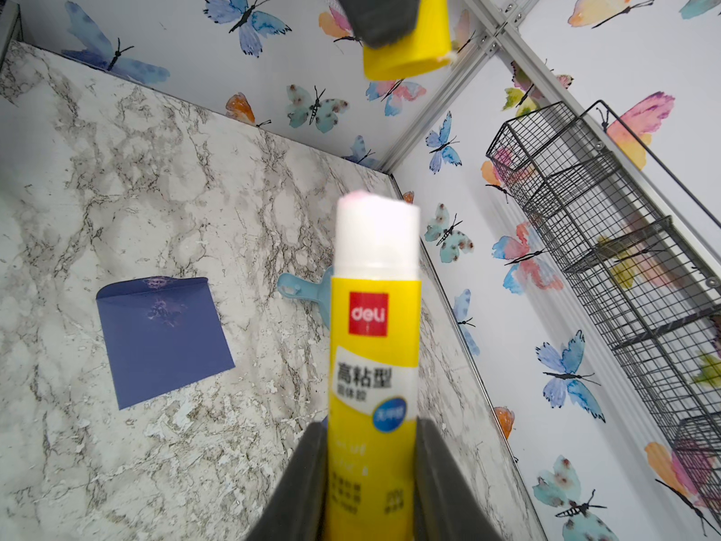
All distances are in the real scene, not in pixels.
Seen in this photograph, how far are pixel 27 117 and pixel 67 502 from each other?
39.8 cm

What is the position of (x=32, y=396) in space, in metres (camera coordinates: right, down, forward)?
(-0.277, 0.099, 0.257)

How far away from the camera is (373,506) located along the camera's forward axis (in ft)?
0.214

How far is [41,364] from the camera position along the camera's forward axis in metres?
0.269

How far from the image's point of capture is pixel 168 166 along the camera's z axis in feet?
1.459

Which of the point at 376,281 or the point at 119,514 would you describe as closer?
the point at 376,281

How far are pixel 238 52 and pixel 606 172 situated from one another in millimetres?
683

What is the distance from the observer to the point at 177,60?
1.783ft

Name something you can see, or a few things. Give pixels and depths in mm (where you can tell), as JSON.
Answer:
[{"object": "uncapped glue stick", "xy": [375, 328], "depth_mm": 66}, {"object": "cap", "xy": [406, 46]}]

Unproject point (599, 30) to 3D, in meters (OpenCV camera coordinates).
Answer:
(0.433, -0.404, 0.540)

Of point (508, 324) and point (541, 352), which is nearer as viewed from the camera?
point (541, 352)

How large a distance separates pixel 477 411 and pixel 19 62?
859 millimetres

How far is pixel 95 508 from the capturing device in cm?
24.7

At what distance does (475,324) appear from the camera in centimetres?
67.7

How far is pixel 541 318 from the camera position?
0.580 m

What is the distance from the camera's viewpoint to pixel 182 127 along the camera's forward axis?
1.628 ft

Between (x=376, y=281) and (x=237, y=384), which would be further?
(x=237, y=384)

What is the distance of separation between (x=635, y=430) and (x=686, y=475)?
6.7 centimetres
